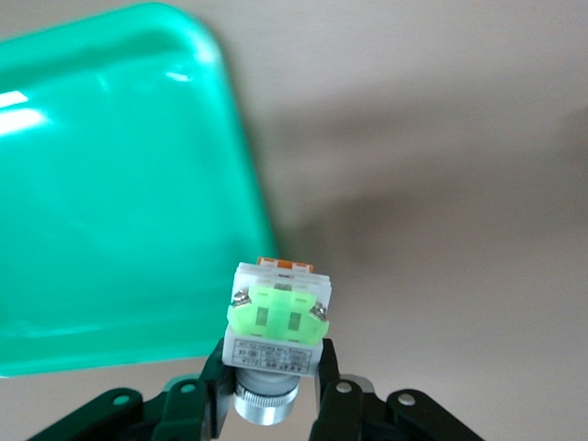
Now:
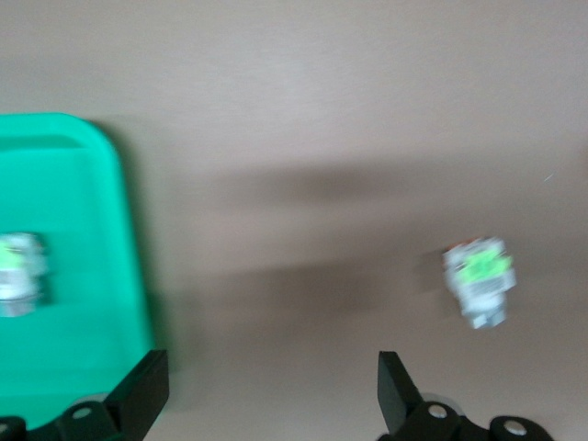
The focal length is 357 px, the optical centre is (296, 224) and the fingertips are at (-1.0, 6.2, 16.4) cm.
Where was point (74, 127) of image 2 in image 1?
[170, 20]
